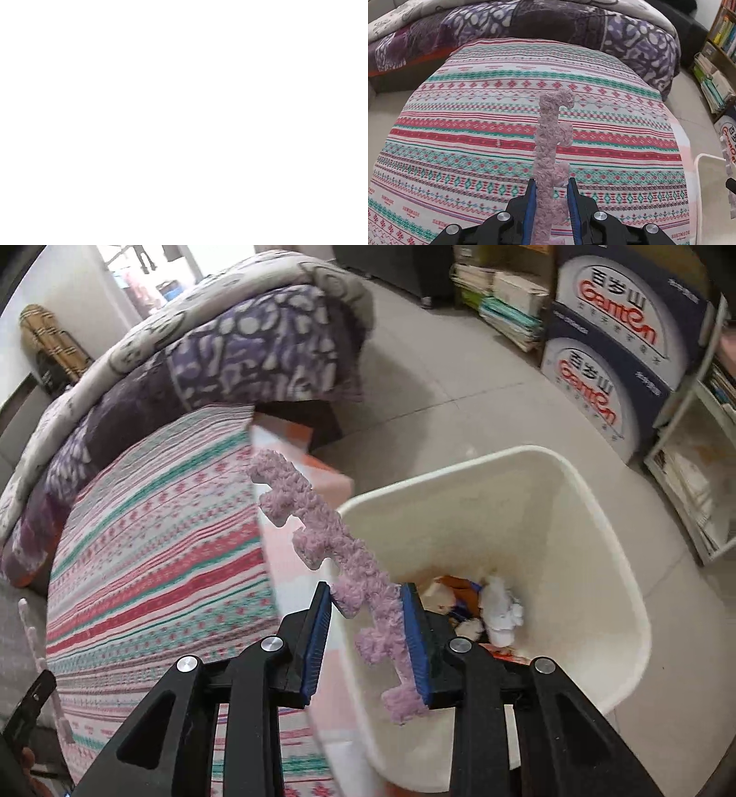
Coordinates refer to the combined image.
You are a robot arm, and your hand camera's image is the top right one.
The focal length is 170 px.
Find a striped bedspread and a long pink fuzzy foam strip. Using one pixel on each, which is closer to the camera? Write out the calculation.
Striped bedspread: pixel (459, 153), depth ~ 23.4 cm
Long pink fuzzy foam strip: pixel (551, 153), depth ~ 11.6 cm
Comparison: 11.6 < 23.4
Closer to the camera: long pink fuzzy foam strip
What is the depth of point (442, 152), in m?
0.23
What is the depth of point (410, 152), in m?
0.23
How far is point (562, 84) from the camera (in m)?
0.30
